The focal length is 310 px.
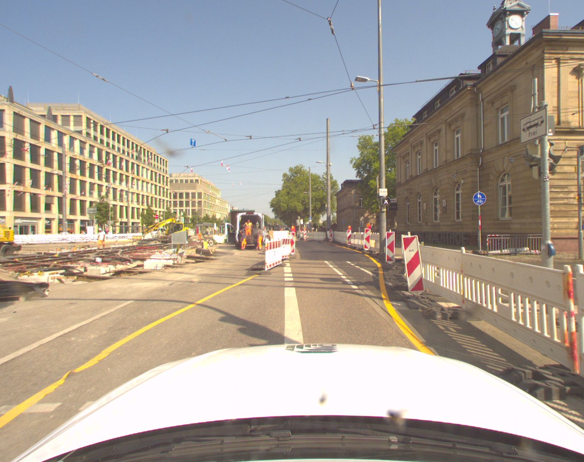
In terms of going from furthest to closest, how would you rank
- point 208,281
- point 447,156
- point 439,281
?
point 447,156 > point 208,281 > point 439,281

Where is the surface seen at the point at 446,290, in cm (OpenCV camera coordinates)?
(285, 107, 555)

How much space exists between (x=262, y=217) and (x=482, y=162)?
50.1 feet

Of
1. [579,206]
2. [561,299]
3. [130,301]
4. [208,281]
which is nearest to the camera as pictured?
[561,299]

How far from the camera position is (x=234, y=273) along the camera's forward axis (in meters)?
10.0

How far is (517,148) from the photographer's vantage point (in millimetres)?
15981

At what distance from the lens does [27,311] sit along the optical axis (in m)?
5.93

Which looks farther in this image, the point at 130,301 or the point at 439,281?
the point at 130,301

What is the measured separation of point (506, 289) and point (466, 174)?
19.2 metres

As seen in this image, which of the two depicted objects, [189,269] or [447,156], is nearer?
[189,269]

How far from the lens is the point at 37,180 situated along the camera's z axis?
5097 centimetres

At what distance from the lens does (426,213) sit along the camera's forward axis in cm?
2615

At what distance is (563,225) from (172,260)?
1925cm

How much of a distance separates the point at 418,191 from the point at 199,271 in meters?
23.2

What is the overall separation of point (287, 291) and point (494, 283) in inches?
168

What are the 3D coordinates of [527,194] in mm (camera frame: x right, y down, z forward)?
(12226, -1834, 15421)

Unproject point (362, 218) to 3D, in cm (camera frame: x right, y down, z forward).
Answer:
(1449, -249, 6259)

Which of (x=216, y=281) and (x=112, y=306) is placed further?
(x=216, y=281)

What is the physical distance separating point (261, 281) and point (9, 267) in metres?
9.07

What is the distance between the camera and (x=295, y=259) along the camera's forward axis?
14264 mm

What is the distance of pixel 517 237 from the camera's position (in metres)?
14.1

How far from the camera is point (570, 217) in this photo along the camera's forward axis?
14191 millimetres

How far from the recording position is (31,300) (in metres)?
6.89
